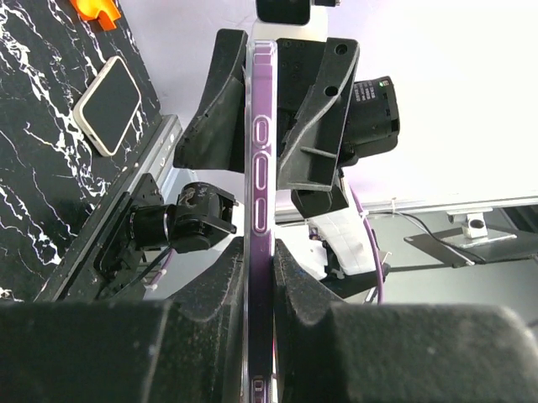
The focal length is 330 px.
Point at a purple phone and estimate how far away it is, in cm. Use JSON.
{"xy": [262, 67], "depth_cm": 11.4}
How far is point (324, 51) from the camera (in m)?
0.214
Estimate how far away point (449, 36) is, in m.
0.538
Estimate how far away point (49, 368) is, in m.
0.030
